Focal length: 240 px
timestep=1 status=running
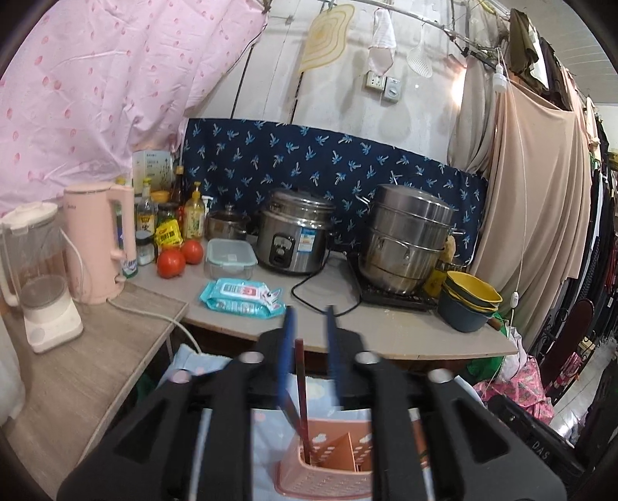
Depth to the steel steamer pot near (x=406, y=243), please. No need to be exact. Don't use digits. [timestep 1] twenty-five inches
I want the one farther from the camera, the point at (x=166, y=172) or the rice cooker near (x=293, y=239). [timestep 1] the point at (x=166, y=172)
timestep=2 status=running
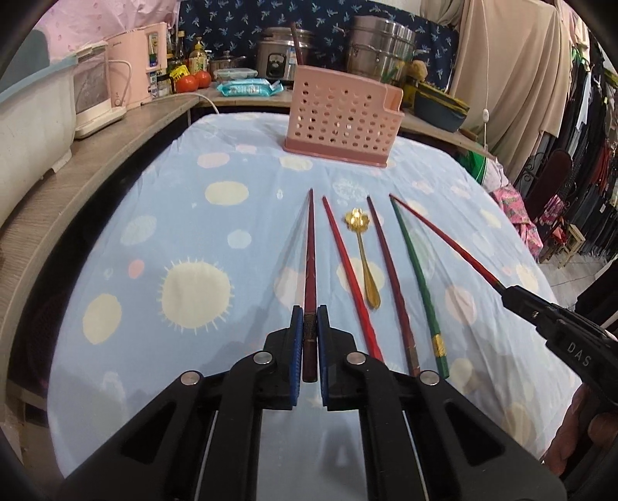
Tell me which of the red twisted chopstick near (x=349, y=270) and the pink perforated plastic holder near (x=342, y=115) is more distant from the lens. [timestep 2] the pink perforated plastic holder
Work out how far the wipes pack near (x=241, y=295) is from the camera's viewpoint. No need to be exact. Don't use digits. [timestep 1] twenty-one inches
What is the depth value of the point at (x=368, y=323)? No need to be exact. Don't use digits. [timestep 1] twenty-four inches
